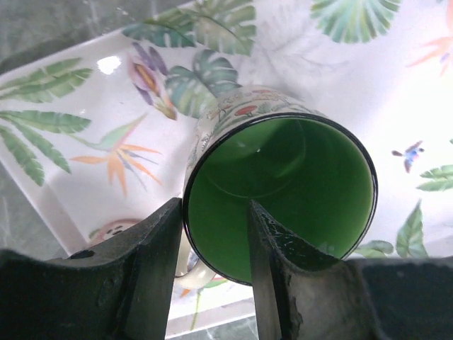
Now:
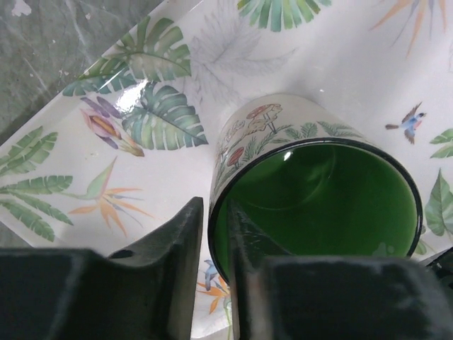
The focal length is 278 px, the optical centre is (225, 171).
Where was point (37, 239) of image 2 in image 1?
[24, 178]
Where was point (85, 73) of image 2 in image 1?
[155, 18]
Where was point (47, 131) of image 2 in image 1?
[81, 65]
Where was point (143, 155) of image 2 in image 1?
[175, 119]
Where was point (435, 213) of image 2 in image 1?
[404, 237]
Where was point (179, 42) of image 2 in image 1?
[249, 22]
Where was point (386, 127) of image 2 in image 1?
[392, 152]
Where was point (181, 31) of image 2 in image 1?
[255, 12]
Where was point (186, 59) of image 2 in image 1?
[250, 39]
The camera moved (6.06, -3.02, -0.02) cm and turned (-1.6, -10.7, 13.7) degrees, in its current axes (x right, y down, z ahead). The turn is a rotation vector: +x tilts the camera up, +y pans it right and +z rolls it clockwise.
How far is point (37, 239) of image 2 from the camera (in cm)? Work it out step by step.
In image 1: (24, 178)
Lens distortion: small
Corrected for the turn = (24, 178) rotated by (1.6, 10.7, -13.7) degrees = (100, 207)
Shift in x = 100 − 37 = 63 px
Pixels from centre = 100 − 225 = -125 px
Depth = (focal length × move right − pixels from centre × move ahead) / shift = (278 × 6.06 − (-125) × (-0.02)) / 63 = (1684.68 − 2.5) / 63 = 1682.18 / 63 = 26.7 cm
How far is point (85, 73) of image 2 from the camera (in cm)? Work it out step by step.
In image 1: (155, 18)
Lens distortion: small
Corrected for the turn = (155, 18) rotated by (1.6, 10.7, -13.7) degrees = (173, 29)
Shift in x = 173 − 85 = 88 px
Pixels from centre = 173 − 225 = -52 px
Depth = (focal length × move right − pixels from centre × move ahead) / shift = (278 × 6.06 − (-52) × (-0.02)) / 88 = (1684.68 − 1.04) / 88 = 1683.64 / 88 = 19.1 cm
